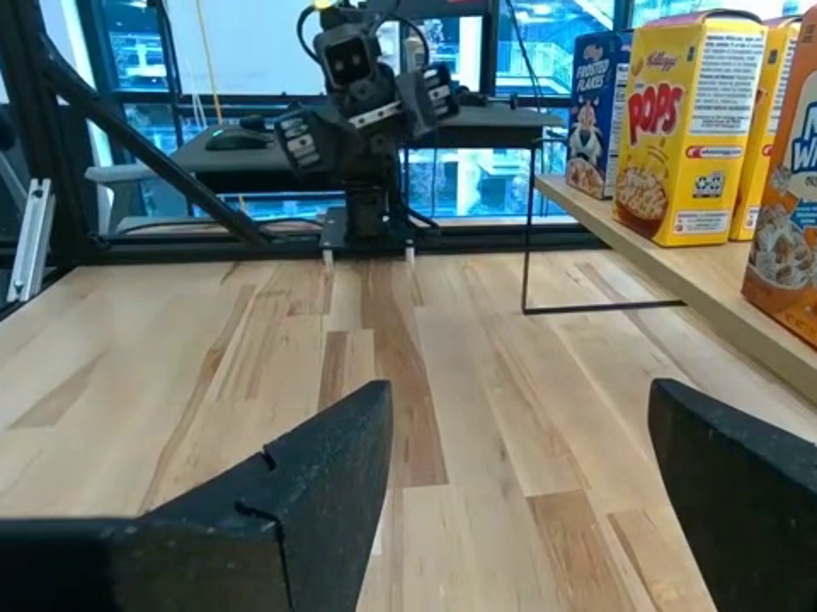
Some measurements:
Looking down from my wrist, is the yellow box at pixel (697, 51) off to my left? nope
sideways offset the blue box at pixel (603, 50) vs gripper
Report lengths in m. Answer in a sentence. The side offset from the fingertips to the blue box at pixel (603, 50) works out to 0.089 meters right.
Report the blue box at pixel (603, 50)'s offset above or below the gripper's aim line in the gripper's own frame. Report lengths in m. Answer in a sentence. For the arm to point straight at the blue box at pixel (603, 50), its up/down shift in the gripper frame is 0.092 meters up.
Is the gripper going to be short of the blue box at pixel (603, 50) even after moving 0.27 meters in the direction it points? yep
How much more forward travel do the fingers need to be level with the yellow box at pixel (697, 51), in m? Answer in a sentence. Measured along the approach axis, the fingertips are short of the yellow box at pixel (697, 51) by 0.215 meters.
